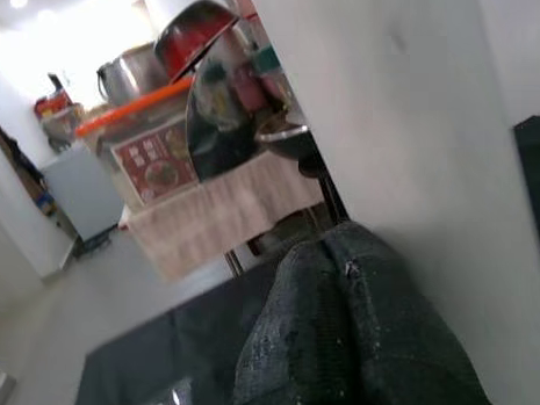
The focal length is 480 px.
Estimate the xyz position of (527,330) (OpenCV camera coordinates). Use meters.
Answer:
(0.051, 0.025, 0.089)

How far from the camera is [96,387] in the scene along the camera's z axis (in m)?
0.630

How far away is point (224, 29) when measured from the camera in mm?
1125

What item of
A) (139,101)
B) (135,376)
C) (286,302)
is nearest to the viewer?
(286,302)

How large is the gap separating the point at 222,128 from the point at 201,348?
0.666 m

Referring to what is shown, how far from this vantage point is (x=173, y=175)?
1154 mm

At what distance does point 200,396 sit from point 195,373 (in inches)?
1.66

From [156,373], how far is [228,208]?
62.5 cm

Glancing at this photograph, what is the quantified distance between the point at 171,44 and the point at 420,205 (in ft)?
3.814

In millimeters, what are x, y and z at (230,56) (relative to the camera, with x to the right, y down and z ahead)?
(-95, -358, 1165)

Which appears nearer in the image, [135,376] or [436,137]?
[436,137]

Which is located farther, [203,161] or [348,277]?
[203,161]

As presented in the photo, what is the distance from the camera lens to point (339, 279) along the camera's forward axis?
0.073 metres

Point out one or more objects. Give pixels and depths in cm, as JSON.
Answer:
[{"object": "leg", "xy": [391, 99], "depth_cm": 8.1}]

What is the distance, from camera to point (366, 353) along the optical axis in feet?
0.197

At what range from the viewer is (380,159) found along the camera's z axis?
0.292ft

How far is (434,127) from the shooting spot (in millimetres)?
79

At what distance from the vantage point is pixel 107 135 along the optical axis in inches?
43.16
